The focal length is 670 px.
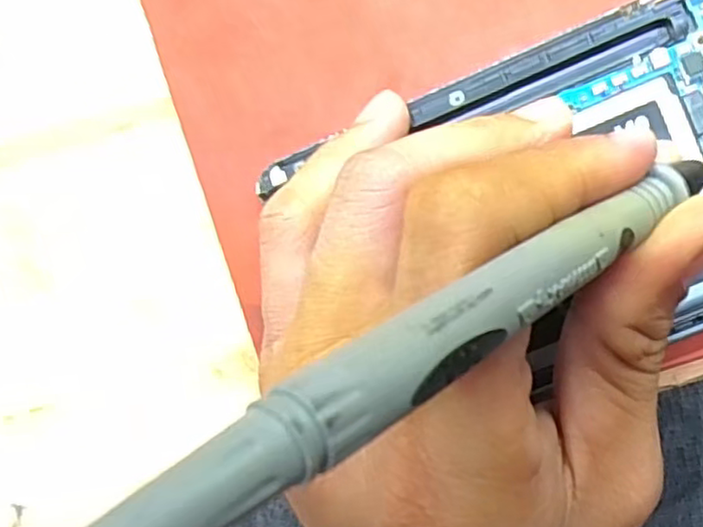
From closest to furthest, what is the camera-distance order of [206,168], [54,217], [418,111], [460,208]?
[460,208], [418,111], [206,168], [54,217]

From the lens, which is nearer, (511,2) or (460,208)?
(460,208)

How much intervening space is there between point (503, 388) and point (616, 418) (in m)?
0.037

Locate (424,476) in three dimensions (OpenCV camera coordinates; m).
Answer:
(0.011, 0.030, 0.092)

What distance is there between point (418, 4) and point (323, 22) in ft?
0.079

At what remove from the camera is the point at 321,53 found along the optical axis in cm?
17.6

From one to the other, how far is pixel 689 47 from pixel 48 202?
17.8 cm

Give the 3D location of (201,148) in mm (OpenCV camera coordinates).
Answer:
(-36, -29, 182)

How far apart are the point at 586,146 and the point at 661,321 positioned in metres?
0.034

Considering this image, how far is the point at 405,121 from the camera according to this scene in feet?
0.518

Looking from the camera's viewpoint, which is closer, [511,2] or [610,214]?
[610,214]

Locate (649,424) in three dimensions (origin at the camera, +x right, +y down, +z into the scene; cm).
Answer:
(5.7, 3.0, 11.7)

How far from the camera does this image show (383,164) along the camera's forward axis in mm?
125

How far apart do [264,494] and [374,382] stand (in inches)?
0.59

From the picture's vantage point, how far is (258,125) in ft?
0.588

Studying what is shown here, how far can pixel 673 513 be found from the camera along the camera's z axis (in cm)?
32.9

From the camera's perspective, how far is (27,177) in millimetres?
209

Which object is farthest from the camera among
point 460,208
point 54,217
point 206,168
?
point 54,217

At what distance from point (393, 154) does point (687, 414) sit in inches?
11.28

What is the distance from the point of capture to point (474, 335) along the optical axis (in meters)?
0.076

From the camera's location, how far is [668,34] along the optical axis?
149mm

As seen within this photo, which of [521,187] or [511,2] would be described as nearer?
[521,187]

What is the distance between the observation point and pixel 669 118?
0.146 m
